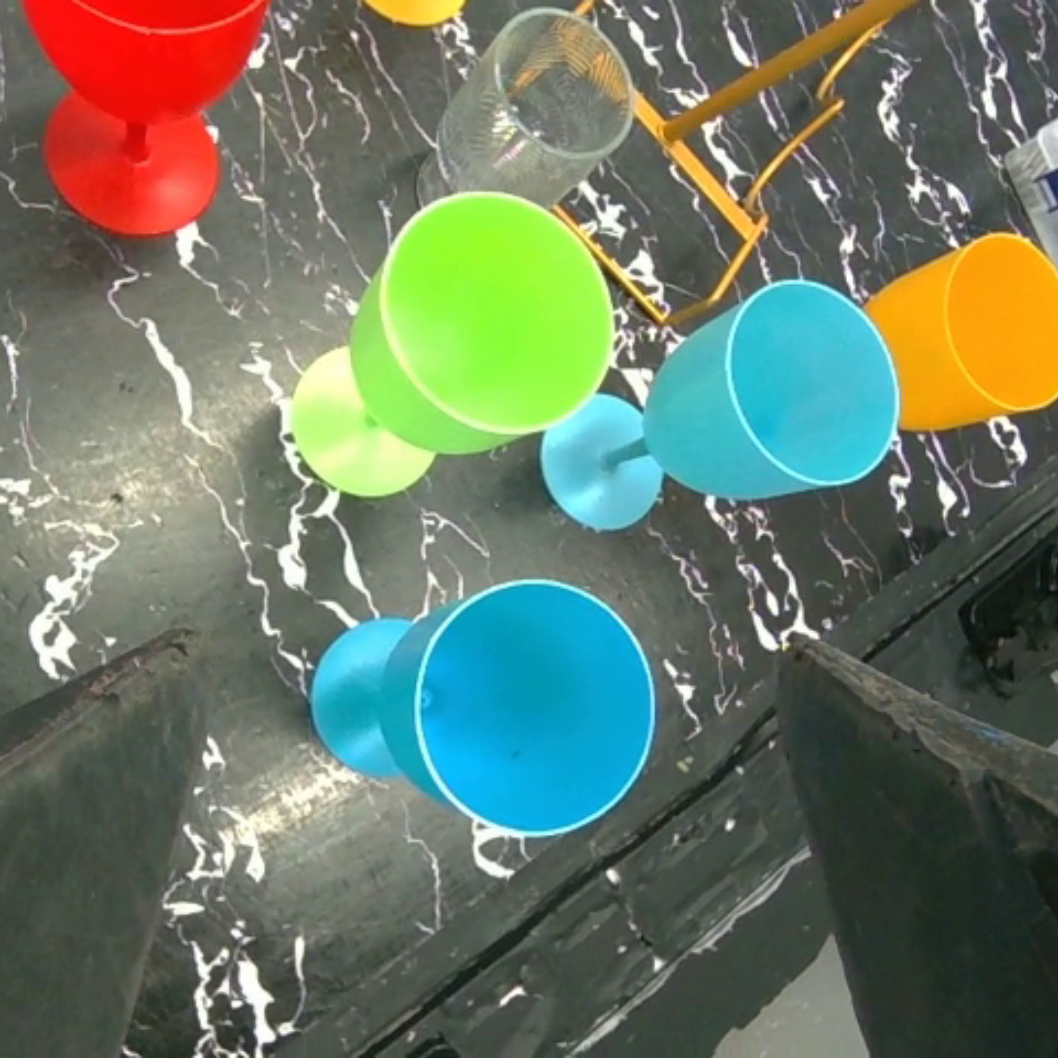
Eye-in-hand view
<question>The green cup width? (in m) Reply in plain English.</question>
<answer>About 0.075 m across.</answer>
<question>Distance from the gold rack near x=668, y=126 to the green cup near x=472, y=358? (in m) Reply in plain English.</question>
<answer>Estimated: 0.250 m.</answer>
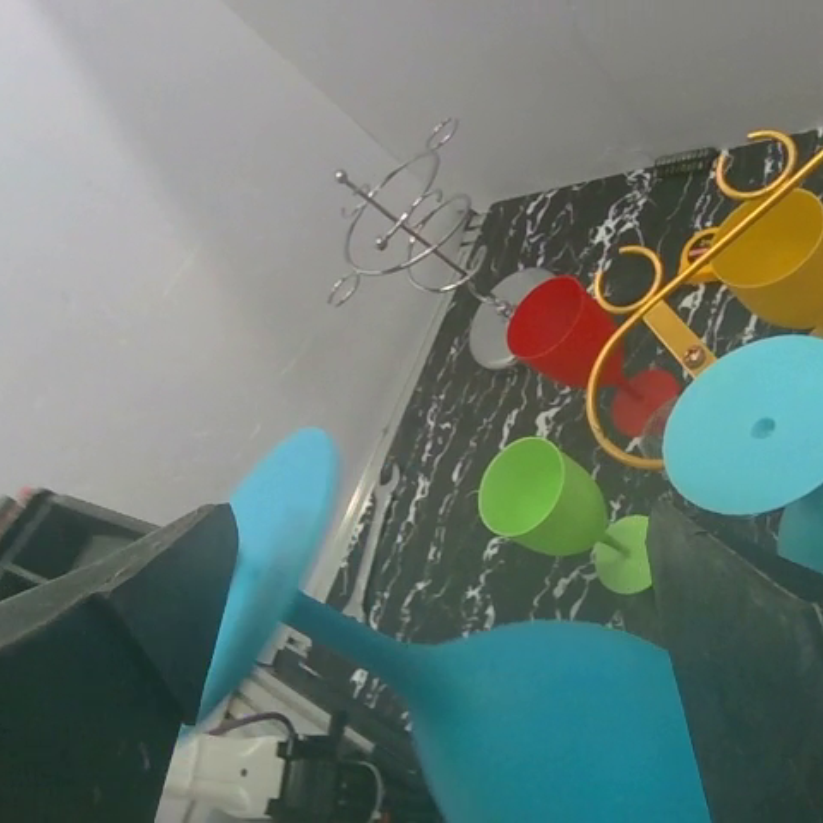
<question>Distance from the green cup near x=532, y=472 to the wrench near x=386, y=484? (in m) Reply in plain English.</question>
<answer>Estimated: 0.401 m.</answer>
